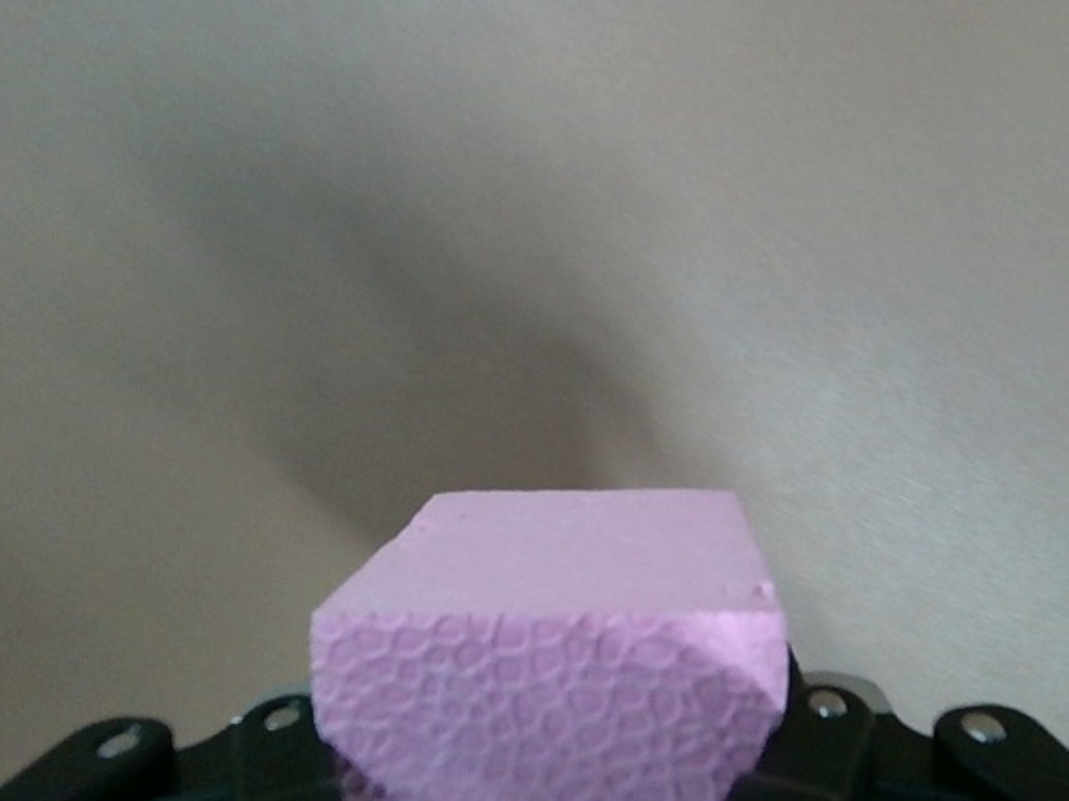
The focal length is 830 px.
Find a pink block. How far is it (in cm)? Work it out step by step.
Position in the image: (548, 658)
Edges: (312, 659), (786, 659)
Apparent size = 786 - 312 = 474 px
Physical size ≈ 6.1 cm
Depth = focal length · physical size / apparent size = 830 · 6.1 / 474 = 10.7 cm
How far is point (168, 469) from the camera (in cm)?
23.8
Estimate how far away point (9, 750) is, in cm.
23.8
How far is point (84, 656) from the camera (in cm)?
23.8
